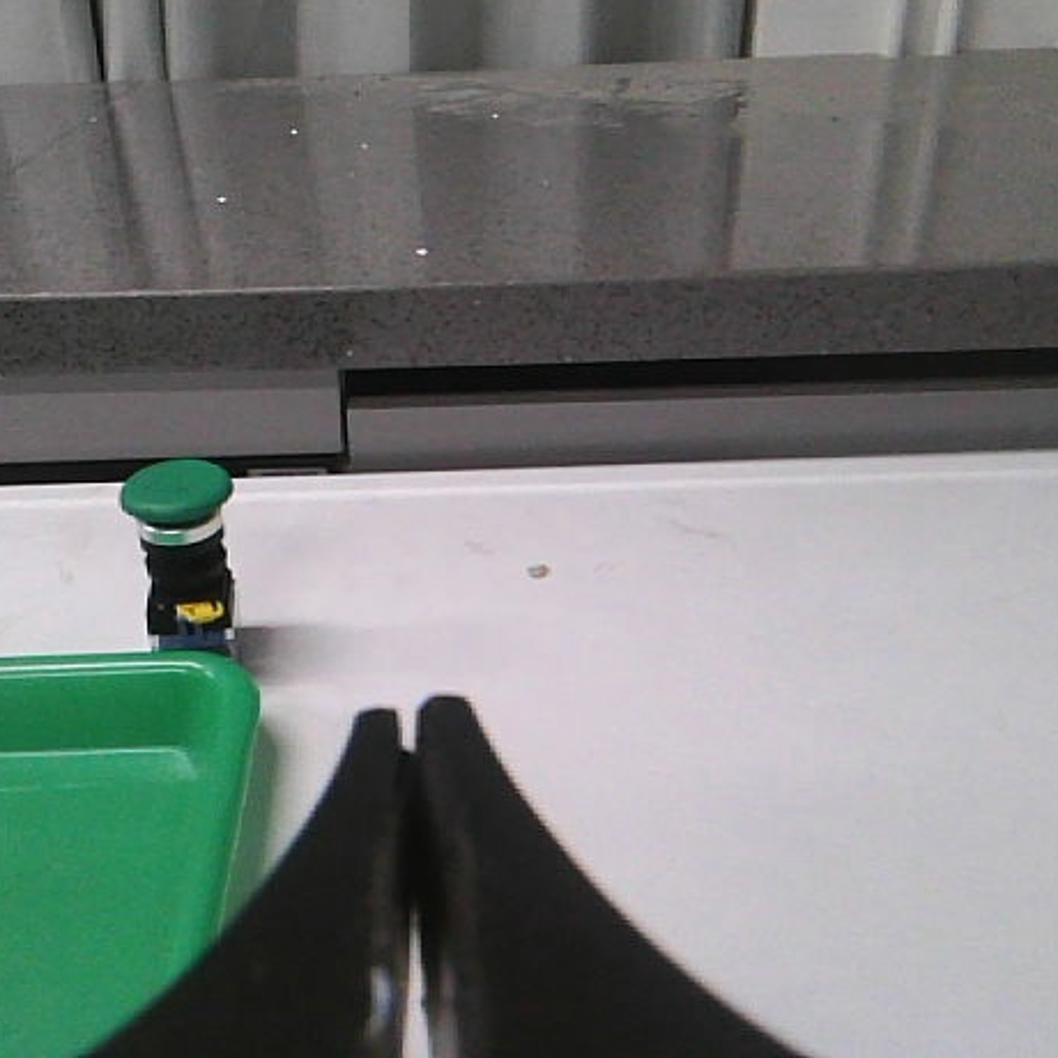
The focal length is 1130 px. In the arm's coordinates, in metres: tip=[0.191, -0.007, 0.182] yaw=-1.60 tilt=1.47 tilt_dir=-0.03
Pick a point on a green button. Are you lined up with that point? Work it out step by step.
Green button: pixel (175, 493)
Going straight down, the gripper lands: below the picture
Offset right in the picture ≈ -0.086 m
Offset up in the picture ≈ 0.257 m
Picture right, in the arm's axes = (cos(yaw), sin(yaw)) = (cos(-1.60), sin(-1.60)) = (-0.029, -1.000)
Picture up, in the arm's axes = (-sin(yaw), cos(yaw)) = (1.000, -0.029)
Move = offset right * picture right + offset up * picture up = -0.086 * (-0.029, -1.000) + 0.257 * (1.000, -0.029) = (0.259, 0.079) m
New position = tip + move = (0.191, -0.007) + (0.259, 0.079) = (0.450, 0.072) m
Distance to move = sqrt(0.259^2 + 0.079^2) = 0.271 m
Lined up (within 0.02 m)? 0.271 >= 0.02, so no
